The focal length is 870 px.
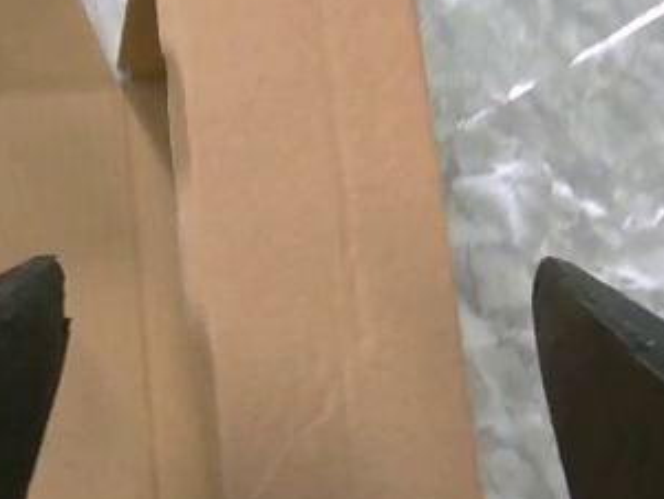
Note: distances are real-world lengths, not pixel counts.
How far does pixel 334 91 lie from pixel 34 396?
0.234 feet

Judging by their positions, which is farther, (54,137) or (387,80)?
(54,137)

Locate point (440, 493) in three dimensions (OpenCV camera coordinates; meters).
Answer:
(0.019, 0.042, 0.154)

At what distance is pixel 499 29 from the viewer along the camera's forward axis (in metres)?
0.26

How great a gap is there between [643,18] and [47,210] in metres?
0.19

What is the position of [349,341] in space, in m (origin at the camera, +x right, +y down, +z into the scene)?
(0.003, 0.016, 0.153)

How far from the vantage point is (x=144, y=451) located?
236mm

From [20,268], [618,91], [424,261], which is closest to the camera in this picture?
[20,268]

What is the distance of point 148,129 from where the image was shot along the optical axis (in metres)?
0.24

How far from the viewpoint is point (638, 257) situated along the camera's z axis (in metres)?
0.26

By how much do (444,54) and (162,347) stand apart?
117mm

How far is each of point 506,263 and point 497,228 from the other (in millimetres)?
11

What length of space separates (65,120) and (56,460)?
0.298 ft

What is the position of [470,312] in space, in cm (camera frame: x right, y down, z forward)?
(4.0, 1.8, 25.2)

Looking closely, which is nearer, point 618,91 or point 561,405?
point 561,405

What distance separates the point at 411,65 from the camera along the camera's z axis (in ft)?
0.52

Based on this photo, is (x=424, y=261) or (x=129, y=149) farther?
(x=129, y=149)

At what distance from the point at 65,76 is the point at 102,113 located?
15mm

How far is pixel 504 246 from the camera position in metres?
0.25

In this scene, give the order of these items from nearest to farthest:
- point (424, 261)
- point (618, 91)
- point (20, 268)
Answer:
point (20, 268) < point (424, 261) < point (618, 91)

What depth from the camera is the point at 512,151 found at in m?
0.26

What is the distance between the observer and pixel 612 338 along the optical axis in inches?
4.33

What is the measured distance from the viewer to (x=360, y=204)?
0.15 metres
